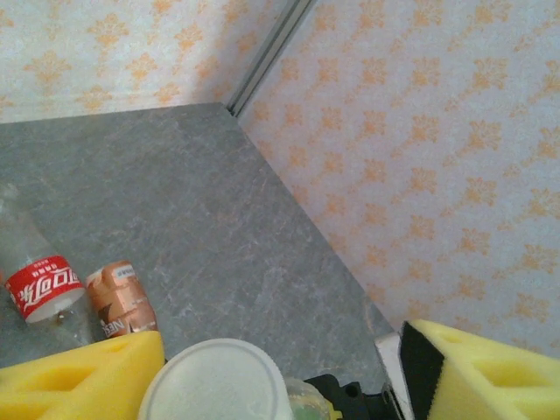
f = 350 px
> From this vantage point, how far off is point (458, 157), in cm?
~58.8 cm.
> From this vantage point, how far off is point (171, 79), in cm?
~64.3 cm.
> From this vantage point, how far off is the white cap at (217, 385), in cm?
~8.2 cm.
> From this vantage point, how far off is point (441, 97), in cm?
~57.7 cm.
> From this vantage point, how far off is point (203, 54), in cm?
~64.0 cm.
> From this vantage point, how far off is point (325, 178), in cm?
~76.7 cm.
